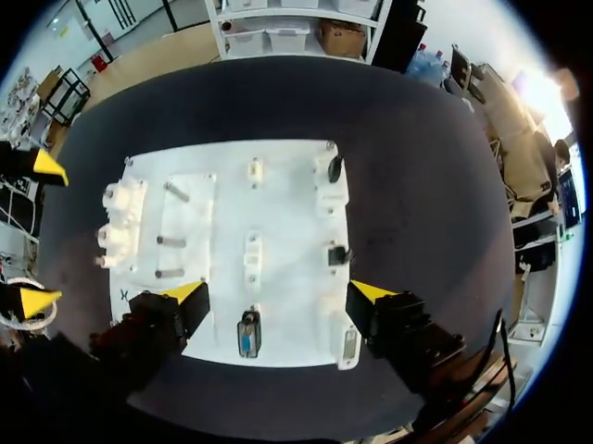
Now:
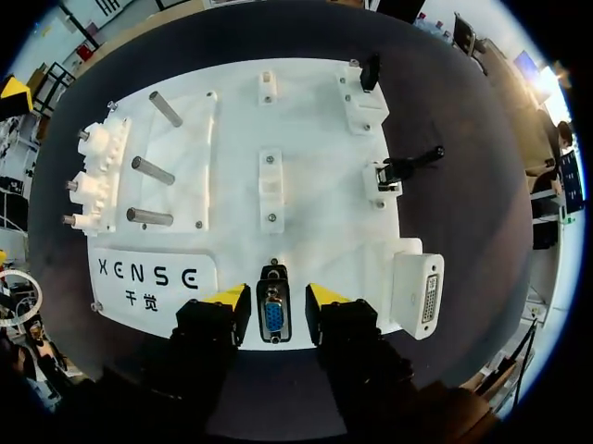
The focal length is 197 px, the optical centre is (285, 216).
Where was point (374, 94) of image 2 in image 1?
[339, 184]
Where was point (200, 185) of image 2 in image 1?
[204, 251]
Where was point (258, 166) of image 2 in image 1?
[244, 242]
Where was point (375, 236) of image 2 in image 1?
[328, 295]
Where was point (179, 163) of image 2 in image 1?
[188, 232]
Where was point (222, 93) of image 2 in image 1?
[220, 174]
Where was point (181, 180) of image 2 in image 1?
[190, 246]
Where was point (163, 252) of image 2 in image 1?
hidden
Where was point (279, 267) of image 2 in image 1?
[254, 313]
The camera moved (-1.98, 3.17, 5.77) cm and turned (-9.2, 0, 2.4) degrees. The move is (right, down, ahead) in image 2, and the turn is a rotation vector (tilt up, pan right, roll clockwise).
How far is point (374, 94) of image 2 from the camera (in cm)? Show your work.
In image 1: (339, 184)
Lens distortion: too large to triangulate
Estimated depth ≈ 11.9 cm
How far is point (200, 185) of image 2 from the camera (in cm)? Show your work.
In image 1: (204, 251)
Lens distortion: too large to triangulate
Estimated depth ≈ 13.0 cm
